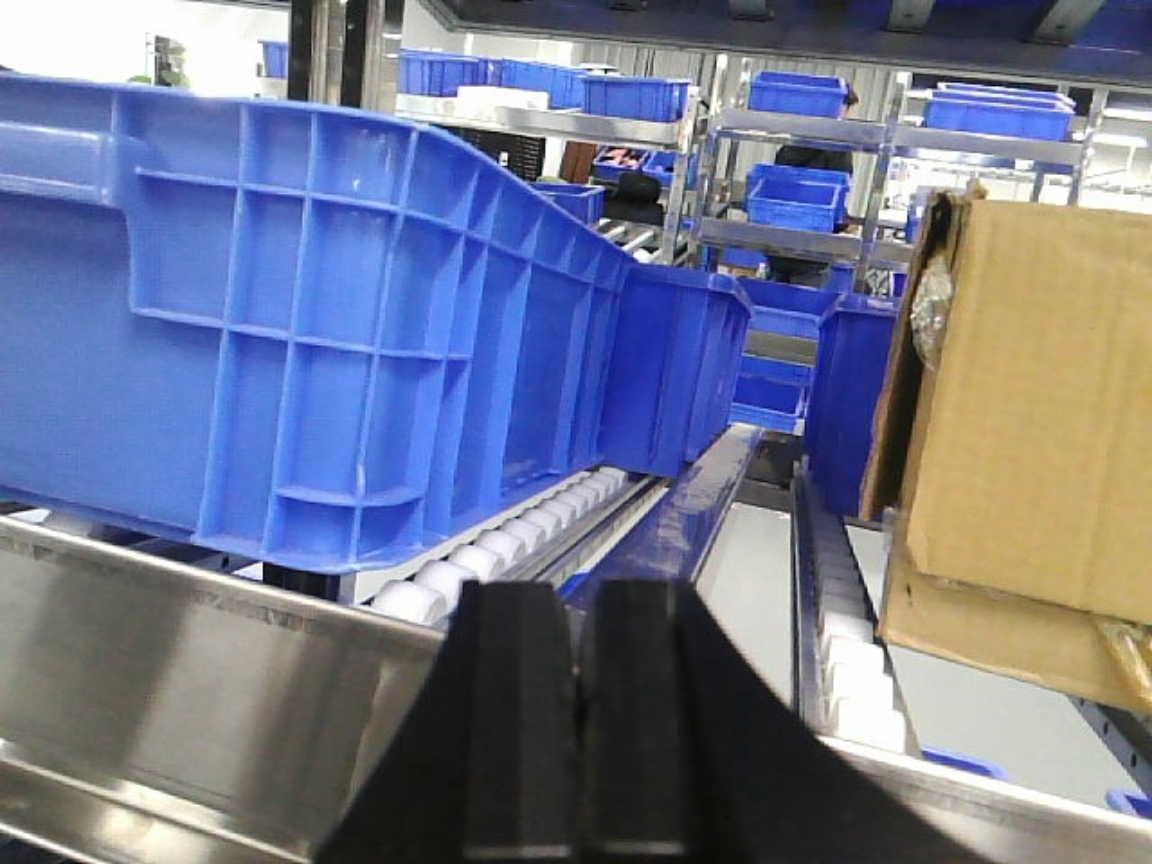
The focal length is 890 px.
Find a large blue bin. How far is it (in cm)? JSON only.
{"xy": [857, 324], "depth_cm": 69.8}
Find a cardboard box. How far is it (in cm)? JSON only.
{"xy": [1014, 449], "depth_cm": 37.5}
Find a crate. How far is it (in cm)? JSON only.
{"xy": [281, 355], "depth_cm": 33.5}
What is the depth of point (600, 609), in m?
0.101
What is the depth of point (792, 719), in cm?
8.3
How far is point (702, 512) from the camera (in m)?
0.496
